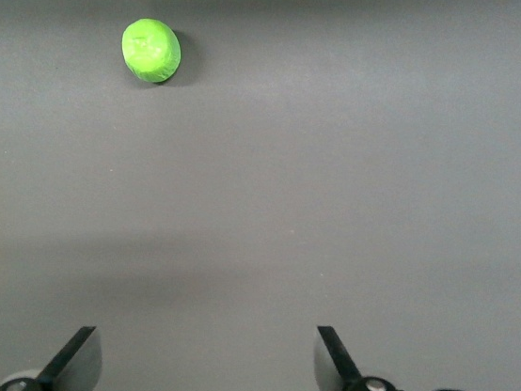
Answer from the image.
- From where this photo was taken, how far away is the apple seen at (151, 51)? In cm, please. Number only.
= 44.5
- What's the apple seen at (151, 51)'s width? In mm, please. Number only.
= 81
